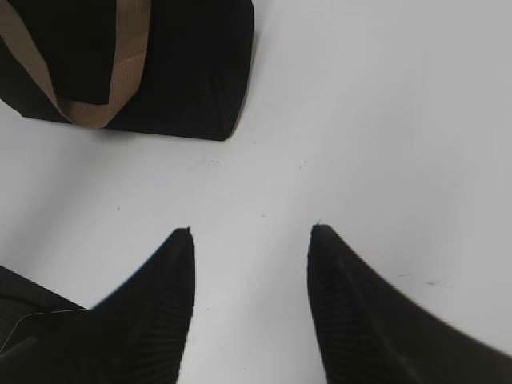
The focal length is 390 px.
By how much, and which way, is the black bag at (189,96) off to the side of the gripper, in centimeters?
5.6 cm left.

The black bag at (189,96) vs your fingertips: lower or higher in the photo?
Higher.

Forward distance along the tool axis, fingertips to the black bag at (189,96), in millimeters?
273 mm.

